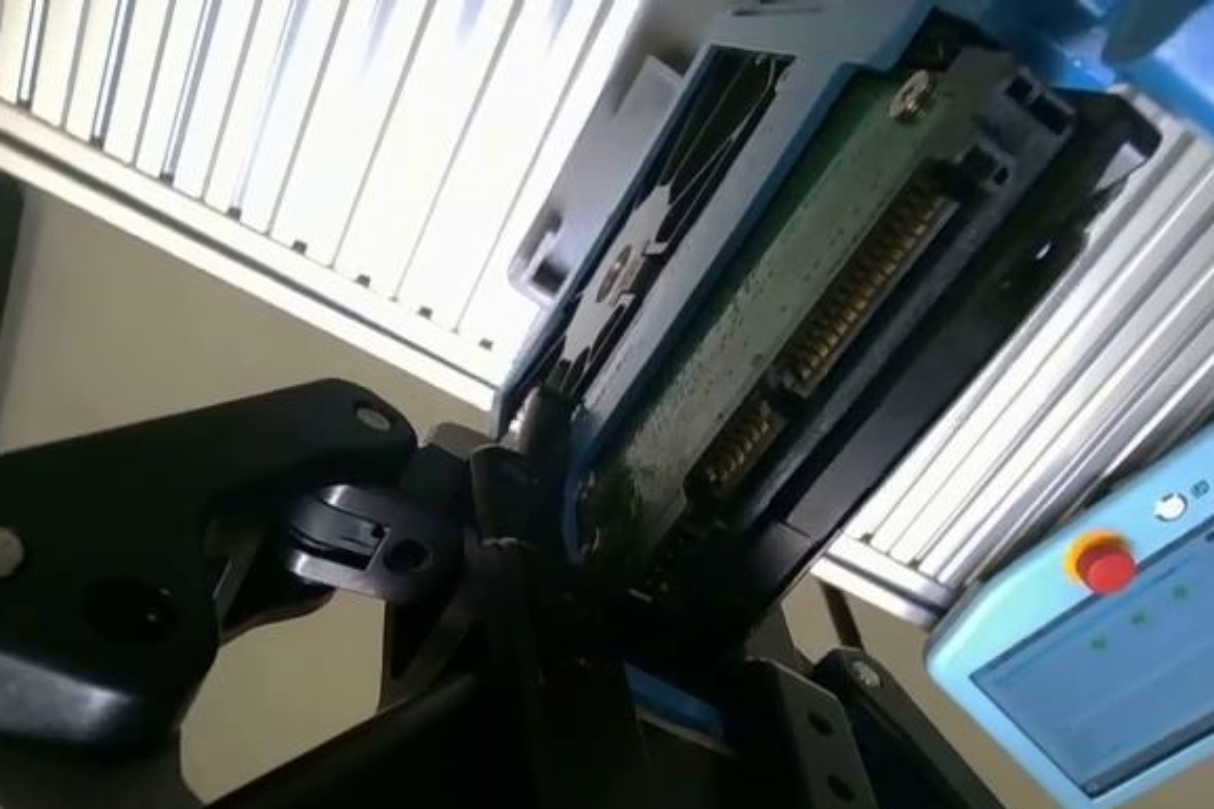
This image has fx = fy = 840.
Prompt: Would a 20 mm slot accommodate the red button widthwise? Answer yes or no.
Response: No.

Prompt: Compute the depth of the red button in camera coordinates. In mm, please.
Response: That's 480 mm.

